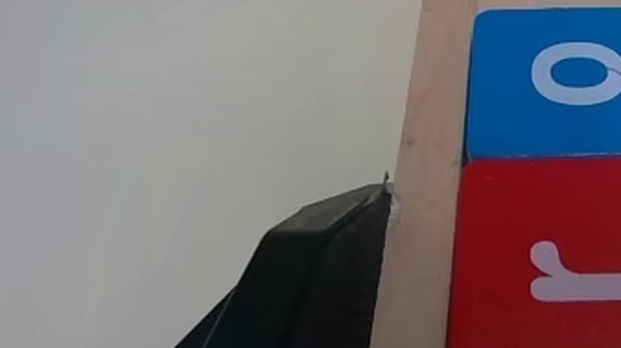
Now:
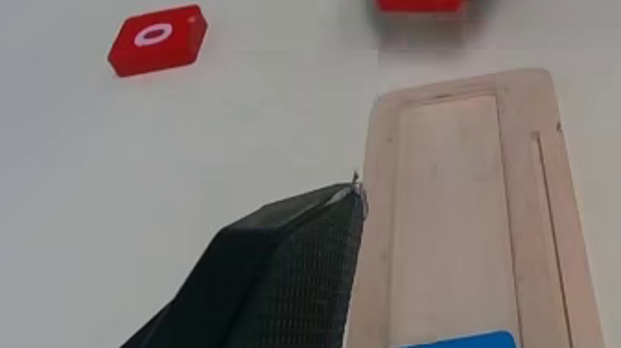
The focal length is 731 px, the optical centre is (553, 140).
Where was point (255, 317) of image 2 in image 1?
on the gripper
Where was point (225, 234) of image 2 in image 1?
on the gripper
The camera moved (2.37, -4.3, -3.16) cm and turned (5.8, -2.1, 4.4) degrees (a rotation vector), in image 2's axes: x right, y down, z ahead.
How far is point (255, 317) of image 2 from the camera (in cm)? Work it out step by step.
In image 1: it moves with the camera, so can't triangulate
Depth ≈ 7.0 cm
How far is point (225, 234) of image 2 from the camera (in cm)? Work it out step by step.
In image 1: it moves with the camera, so can't triangulate
Depth ≈ 7.9 cm
